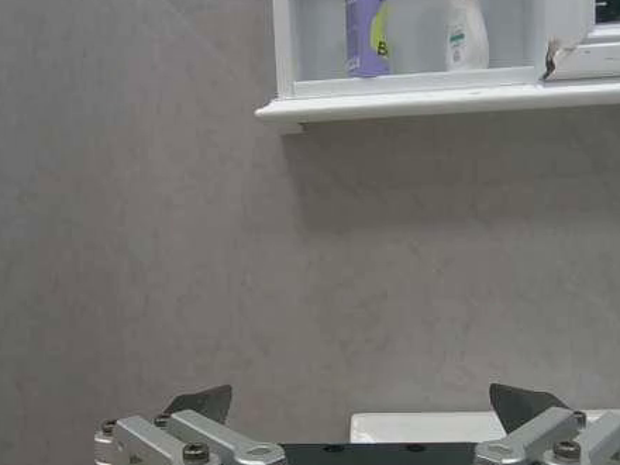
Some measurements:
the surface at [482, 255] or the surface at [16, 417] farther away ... the surface at [16, 417]
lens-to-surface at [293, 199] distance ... 27 inches
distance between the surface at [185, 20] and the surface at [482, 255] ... 18 inches
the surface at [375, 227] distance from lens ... 27 inches
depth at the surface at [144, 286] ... 29 inches
